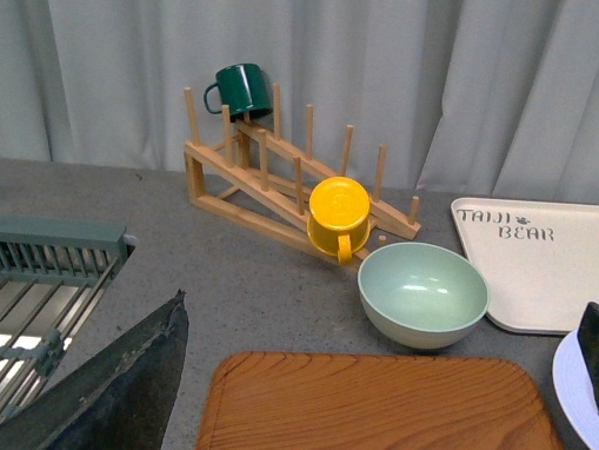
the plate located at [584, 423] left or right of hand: Right.
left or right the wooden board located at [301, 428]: Left.
